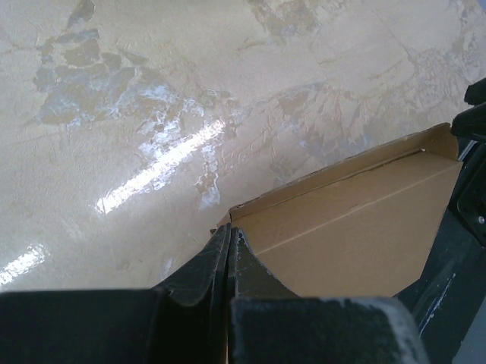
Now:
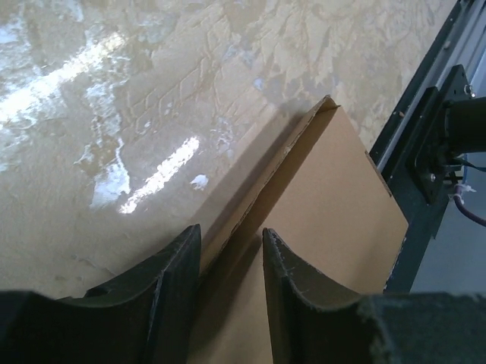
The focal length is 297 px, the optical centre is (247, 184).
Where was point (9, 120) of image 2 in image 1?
[168, 162]
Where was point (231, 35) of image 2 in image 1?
[284, 116]
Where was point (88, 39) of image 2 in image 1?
[205, 124]
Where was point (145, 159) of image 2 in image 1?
[229, 186]
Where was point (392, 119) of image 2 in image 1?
hidden
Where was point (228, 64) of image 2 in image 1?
[282, 133]
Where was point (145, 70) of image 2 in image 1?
[232, 138]
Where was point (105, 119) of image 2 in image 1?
[209, 163]
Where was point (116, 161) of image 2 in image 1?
[213, 186]
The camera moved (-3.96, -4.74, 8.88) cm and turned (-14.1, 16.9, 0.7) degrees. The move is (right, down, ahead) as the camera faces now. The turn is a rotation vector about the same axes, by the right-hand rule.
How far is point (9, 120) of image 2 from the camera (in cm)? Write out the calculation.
Match in image 1: (168, 162)
Lens distortion: small
With the camera's turn undone = (168, 162) rotated by (14.1, -16.9, -0.7) degrees = (54, 78)
Shift in x = 54 - 9 = 45 px
Pixels from centre = 54 - 247 = -193 px
Depth = (focal length · move right - pixels from centre · move ahead) / shift = (297 · (-3.96) - (-193) · 8.88) / 45 = (-1176.12 - (-1713.84)) / 45 = 537.72 / 45 = 11.9 cm
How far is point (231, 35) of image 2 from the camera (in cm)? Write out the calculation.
Match in image 1: (284, 116)
Lens distortion: small
With the camera's turn undone = (284, 116) rotated by (14.1, -16.9, -0.7) degrees = (193, 31)
Shift in x = 193 - 231 = -38 px
Pixels from centre = 193 - 247 = -54 px
Depth = (focal length · move right - pixels from centre · move ahead) / shift = (297 · (-3.96) - (-54) · 8.88) / (-38) = (-1176.12 - (-479.52)) / (-38) = -696.6 / (-38) = 18.3 cm
